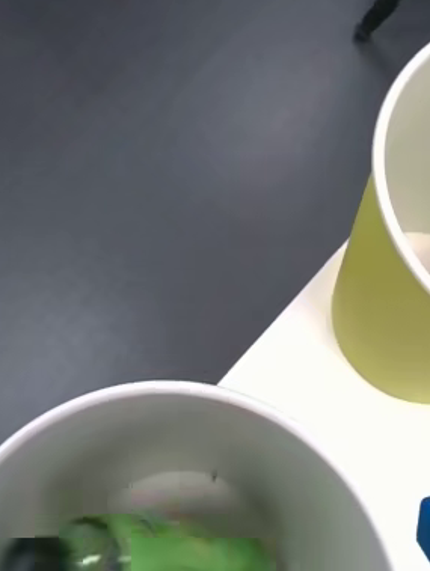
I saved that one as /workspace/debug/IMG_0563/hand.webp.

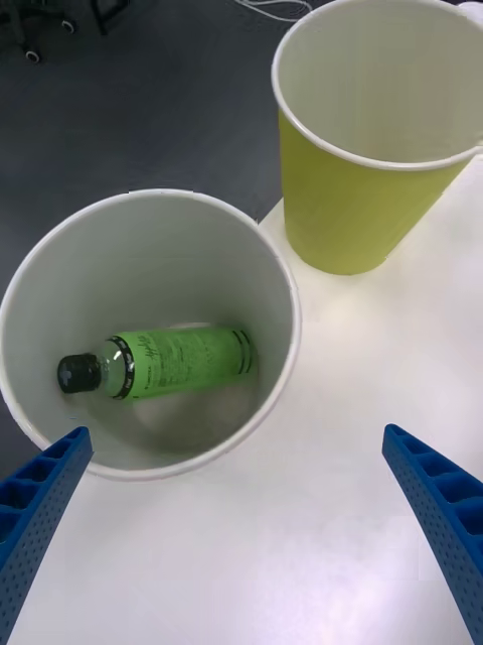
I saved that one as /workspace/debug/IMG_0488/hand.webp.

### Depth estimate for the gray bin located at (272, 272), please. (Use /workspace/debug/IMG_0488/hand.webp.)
12 inches

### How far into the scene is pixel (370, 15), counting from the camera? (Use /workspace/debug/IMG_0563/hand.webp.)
62 inches

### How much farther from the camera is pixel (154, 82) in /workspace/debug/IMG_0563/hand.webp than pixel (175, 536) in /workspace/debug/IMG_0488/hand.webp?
45 inches

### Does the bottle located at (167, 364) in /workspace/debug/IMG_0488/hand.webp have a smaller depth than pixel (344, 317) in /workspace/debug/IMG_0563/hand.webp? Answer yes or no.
Yes

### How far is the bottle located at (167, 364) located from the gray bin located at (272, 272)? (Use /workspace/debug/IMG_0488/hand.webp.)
5 inches

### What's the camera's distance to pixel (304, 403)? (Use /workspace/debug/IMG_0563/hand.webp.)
19 inches

